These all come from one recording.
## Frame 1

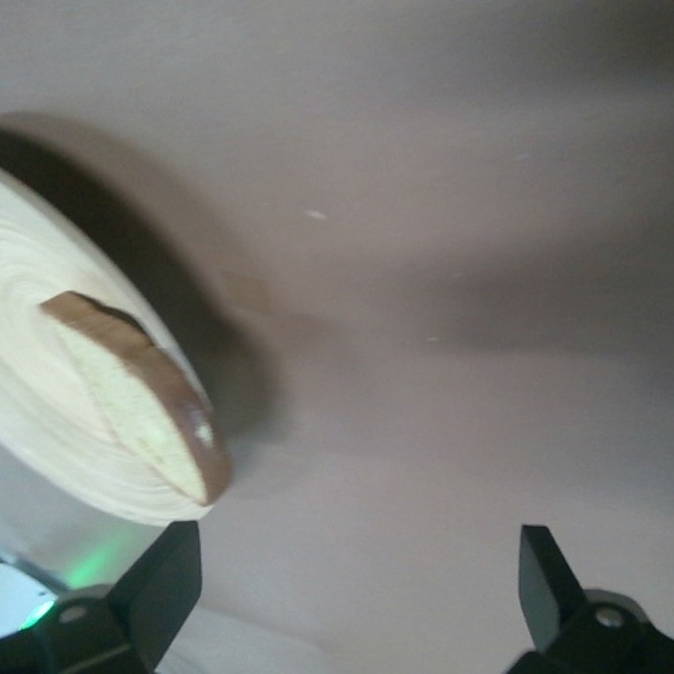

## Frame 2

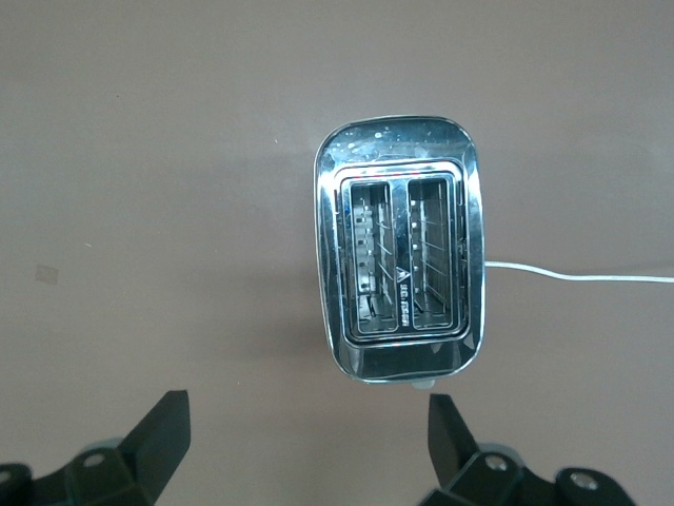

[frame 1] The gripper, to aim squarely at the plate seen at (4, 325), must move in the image up.
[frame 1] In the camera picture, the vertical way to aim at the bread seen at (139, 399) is up.
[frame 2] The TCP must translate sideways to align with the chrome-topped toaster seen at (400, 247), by 6.9 centimetres right.
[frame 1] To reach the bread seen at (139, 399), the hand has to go left.
